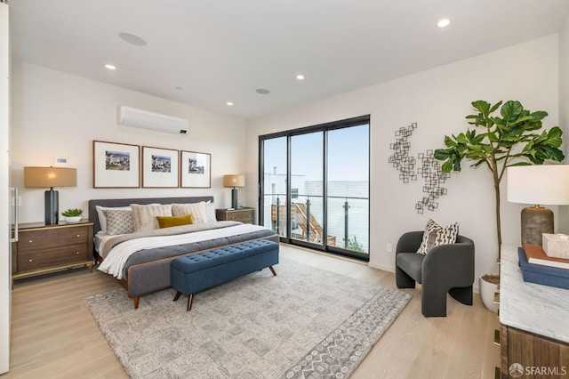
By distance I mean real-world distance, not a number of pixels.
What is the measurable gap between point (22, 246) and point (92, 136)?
5.91ft

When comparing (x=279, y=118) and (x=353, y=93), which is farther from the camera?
(x=279, y=118)

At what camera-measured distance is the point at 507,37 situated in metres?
2.69

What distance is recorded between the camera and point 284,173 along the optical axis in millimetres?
5543

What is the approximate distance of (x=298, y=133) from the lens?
5.25m

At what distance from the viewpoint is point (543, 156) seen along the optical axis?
7.80ft

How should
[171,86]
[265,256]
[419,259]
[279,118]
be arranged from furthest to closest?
[279,118], [171,86], [265,256], [419,259]

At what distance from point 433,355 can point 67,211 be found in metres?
4.83

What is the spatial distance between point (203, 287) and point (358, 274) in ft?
7.34

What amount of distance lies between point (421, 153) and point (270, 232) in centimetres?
253

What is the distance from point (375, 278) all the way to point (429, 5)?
10.5 ft

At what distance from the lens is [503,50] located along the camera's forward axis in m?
2.89

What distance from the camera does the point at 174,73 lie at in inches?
144

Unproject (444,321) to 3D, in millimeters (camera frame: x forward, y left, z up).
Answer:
(2420, -1565, -1288)

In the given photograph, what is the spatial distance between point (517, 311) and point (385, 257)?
9.73 feet

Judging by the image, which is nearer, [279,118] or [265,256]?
[265,256]

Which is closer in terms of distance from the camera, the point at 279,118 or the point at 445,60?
the point at 445,60

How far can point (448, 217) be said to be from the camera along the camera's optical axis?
328 centimetres

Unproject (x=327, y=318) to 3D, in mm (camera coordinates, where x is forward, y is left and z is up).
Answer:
(2459, -427, -1282)

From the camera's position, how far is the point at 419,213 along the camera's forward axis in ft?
11.6

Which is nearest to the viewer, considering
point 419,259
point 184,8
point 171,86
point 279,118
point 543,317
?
point 543,317

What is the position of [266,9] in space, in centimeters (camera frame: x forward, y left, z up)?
(229, 17, 166)

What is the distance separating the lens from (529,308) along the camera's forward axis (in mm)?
1092
